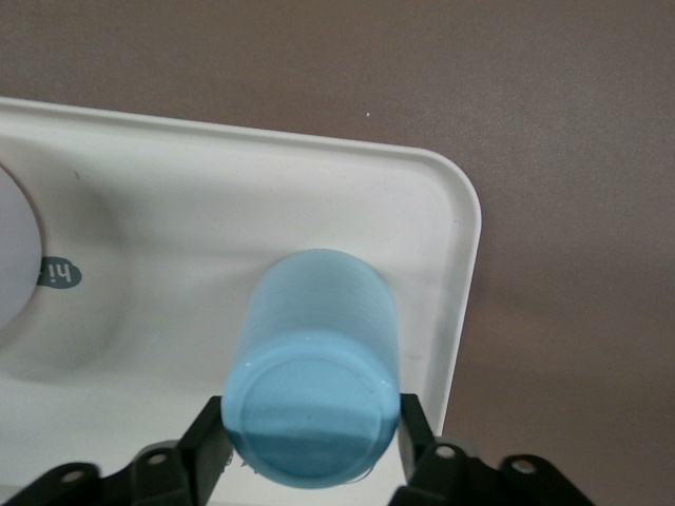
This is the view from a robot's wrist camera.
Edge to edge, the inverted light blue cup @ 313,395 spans fifty-six millimetres.
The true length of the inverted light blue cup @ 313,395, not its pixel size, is ninety-seven millimetres.
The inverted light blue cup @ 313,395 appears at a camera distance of one hundred twenty-seven millimetres.
